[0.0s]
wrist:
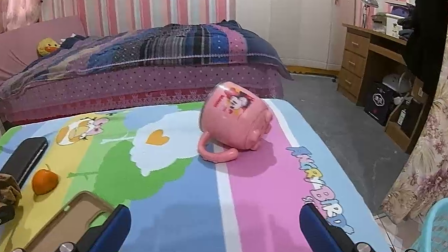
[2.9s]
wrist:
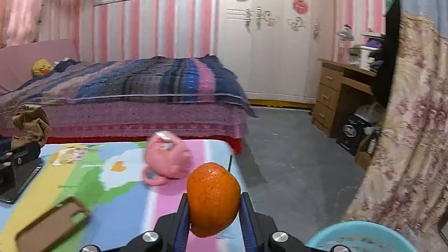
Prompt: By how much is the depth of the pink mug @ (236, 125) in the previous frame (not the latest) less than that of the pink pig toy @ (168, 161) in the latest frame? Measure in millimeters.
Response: 116 mm

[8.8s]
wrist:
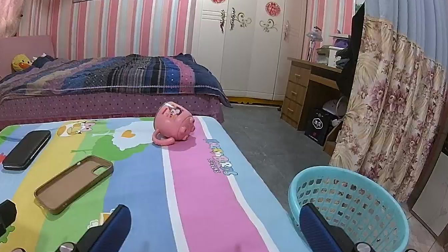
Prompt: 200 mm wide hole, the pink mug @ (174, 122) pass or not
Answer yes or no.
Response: yes

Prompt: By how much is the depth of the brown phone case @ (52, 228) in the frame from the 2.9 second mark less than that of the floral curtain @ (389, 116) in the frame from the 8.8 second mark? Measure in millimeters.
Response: 390 mm

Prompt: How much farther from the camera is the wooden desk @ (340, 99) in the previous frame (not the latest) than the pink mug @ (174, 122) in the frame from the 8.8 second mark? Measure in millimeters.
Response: 1200 mm

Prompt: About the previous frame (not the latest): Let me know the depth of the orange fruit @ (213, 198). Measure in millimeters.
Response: 108 mm

